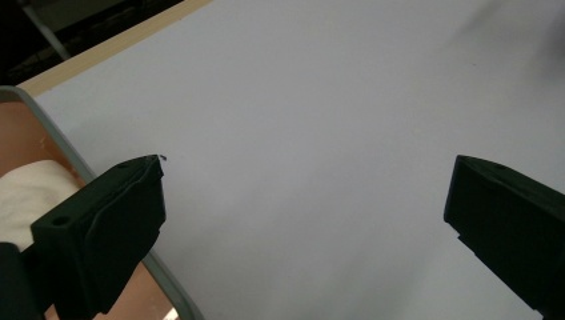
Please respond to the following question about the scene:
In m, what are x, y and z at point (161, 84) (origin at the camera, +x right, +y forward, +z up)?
(-0.138, 0.334, 0.087)

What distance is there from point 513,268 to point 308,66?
29.4 cm

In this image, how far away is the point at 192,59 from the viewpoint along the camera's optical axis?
0.361m

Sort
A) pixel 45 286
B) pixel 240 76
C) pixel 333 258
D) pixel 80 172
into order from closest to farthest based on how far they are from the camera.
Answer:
1. pixel 45 286
2. pixel 80 172
3. pixel 333 258
4. pixel 240 76

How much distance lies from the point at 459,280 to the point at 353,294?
0.065 meters

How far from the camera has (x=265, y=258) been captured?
19.6cm

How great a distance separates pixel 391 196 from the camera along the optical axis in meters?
0.216

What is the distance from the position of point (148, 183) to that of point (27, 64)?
200.8 cm

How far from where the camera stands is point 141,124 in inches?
11.61

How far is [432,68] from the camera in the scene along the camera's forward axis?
306 millimetres

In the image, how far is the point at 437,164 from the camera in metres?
0.230

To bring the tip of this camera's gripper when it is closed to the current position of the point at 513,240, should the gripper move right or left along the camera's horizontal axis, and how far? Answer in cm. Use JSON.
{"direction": "right", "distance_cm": 4.4}

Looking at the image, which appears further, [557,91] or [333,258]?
[557,91]

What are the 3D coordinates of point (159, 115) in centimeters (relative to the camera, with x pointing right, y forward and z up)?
(-12.7, 30.1, 4.6)

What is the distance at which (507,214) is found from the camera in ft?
0.224

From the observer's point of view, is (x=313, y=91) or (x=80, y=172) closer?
(x=80, y=172)

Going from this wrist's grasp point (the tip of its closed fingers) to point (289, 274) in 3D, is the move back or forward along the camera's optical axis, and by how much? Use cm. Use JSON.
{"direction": "forward", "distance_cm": 7.6}

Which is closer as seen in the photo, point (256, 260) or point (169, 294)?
point (169, 294)

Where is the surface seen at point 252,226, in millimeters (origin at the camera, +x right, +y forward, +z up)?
(-21, 212, -49)

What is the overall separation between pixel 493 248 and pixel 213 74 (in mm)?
321

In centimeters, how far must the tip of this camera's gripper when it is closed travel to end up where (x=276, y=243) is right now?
10.4

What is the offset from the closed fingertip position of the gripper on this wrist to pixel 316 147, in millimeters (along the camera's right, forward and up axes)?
(20, 140, 17)

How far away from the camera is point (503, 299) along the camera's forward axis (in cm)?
16.8

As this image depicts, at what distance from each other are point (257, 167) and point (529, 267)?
197 mm

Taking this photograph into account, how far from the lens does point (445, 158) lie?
0.767ft

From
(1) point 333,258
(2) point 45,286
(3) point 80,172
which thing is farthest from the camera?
(1) point 333,258

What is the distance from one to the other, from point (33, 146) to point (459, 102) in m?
0.378
